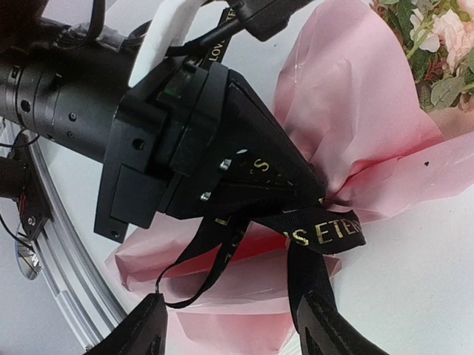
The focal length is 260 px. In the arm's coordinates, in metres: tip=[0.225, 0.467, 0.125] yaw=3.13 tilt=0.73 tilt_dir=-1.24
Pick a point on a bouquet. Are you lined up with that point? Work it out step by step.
Bouquet: pixel (443, 72)
Where the gripper would land if lowered straight down: (257, 285)
Gap right in the picture ≈ 0.167 m
Gap up in the picture ≈ 0.154 m
Picture right, in the arm's axes = (cos(yaw), sin(yaw)) = (cos(3.13), sin(3.13)) = (-1.000, 0.012)
Picture up, in the arm's axes = (-sin(yaw), cos(yaw)) = (-0.012, -1.000)
Move = gap right × picture right + gap up × picture up = 0.167 × (-1.000, 0.012) + 0.154 × (-0.012, -1.000) = (-0.169, -0.152) m
Goal = tip + move = (0.225, 0.467) + (-0.169, -0.152) = (0.056, 0.315) m
Distance to move = √((-0.169)² + (-0.152)²) = 0.227 m
Lined up (within 0.02 m)? 0.227 ≥ 0.02, so no
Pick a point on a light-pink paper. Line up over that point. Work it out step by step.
Light-pink paper: pixel (348, 110)
Where the gripper would land if lowered straight down: (257, 285)
Gap right in the picture ≈ 0.056 m
Gap up in the picture ≈ 0.094 m
Picture right, in the arm's axes = (cos(yaw), sin(yaw)) = (cos(3.13), sin(3.13)) = (-1.000, 0.012)
Picture up, in the arm's axes = (-sin(yaw), cos(yaw)) = (-0.012, -1.000)
Move = gap right × picture right + gap up × picture up = 0.056 × (-1.000, 0.012) + 0.094 × (-0.012, -1.000) = (-0.057, -0.093) m
Goal = tip + move = (0.225, 0.467) + (-0.057, -0.093) = (0.168, 0.374) m
Distance to move = √((-0.057)² + (-0.093)²) = 0.109 m
Lined up before moving (within 0.02 m)? 0.109 ≥ 0.02, so no
